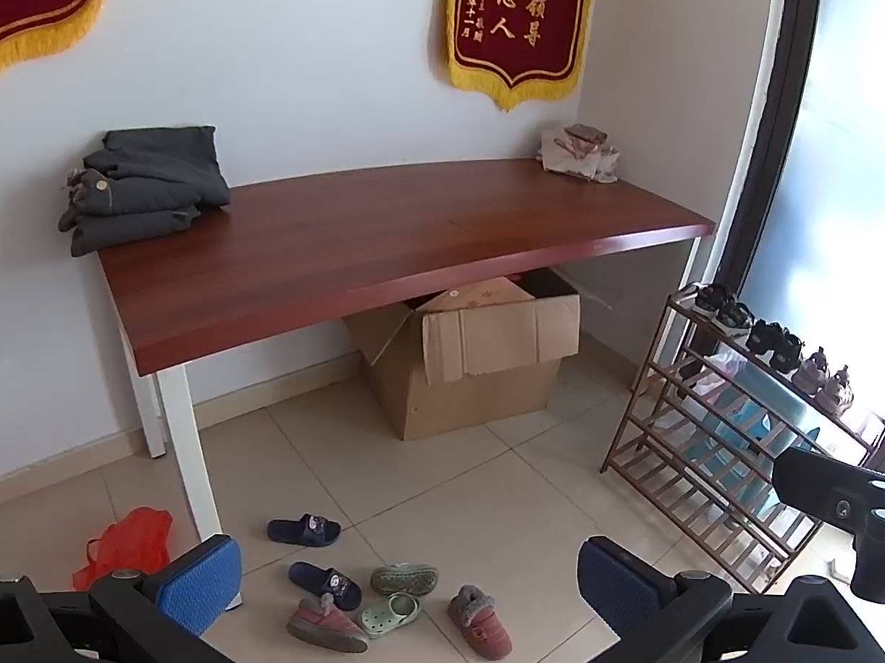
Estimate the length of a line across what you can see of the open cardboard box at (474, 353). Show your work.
Physical size ≈ 77.0 cm
Endpoints: (367, 381), (578, 328)
Size in pixels = √((578 - 367)² + (381 - 328)²) = 218 px
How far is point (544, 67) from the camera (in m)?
1.71
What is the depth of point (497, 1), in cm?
142.1
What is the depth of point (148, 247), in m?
1.03
